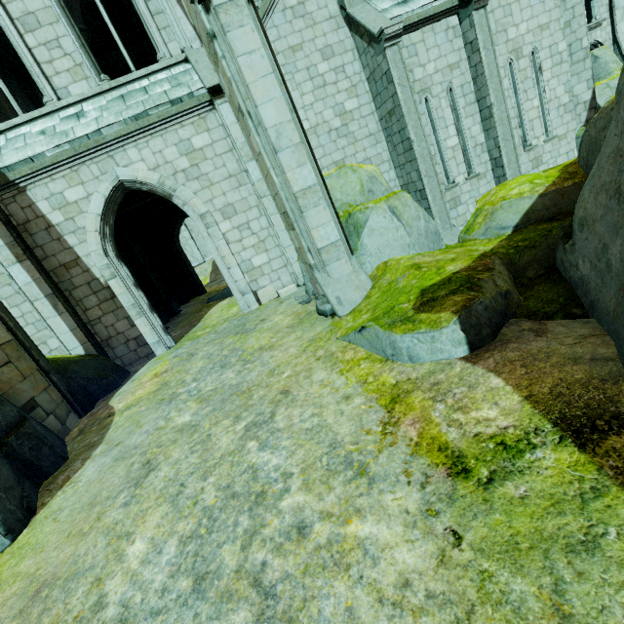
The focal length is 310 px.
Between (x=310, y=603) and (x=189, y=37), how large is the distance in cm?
1181

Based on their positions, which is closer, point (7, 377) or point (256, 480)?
point (256, 480)

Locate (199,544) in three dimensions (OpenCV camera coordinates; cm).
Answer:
(-96, 197, 265)

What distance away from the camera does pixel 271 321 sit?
7852 mm

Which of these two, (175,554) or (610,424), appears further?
(175,554)

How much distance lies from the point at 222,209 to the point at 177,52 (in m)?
4.43

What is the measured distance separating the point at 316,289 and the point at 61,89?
8761 mm

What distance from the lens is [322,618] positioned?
1815mm

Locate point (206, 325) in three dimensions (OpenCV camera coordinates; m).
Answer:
(-3.81, 0.47, 11.25)

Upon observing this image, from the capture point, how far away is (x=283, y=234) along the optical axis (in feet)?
31.2

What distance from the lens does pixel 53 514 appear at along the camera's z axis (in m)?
4.04

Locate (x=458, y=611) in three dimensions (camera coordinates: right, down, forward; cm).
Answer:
(75, 154, 160)

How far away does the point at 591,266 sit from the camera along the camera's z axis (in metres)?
3.40

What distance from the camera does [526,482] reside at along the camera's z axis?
2016 millimetres

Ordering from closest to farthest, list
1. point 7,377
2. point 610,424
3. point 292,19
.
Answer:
point 610,424 < point 7,377 < point 292,19

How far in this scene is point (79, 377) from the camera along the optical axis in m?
7.71

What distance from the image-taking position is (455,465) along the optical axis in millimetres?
2318

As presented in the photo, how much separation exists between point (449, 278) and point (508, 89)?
35.9ft

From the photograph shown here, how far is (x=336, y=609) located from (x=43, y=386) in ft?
25.0

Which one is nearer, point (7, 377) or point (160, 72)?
point (7, 377)

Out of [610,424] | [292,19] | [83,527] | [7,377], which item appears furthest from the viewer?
[292,19]

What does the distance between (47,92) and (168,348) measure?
7548 millimetres

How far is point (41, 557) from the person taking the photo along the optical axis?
3363 millimetres
